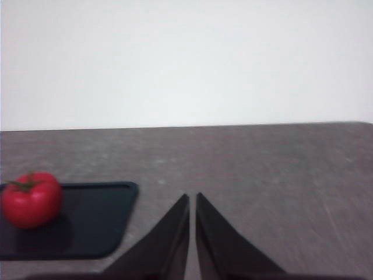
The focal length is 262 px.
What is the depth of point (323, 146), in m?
0.595
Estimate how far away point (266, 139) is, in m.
0.641
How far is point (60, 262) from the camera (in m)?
0.329
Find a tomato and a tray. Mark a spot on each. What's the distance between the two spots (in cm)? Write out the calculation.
Tomato: pixel (30, 199), depth ~ 35.5 cm
Tray: pixel (93, 224), depth ~ 38.2 cm
Offset in the image plane ~ 8.6 cm
Depth offset = 38.2 - 35.5 = 2.7 cm
Distance = sqrt(offset in the image plane**2 + depth offset**2) = sqrt(8.6**2 + 2.7**2) = 9.0 cm
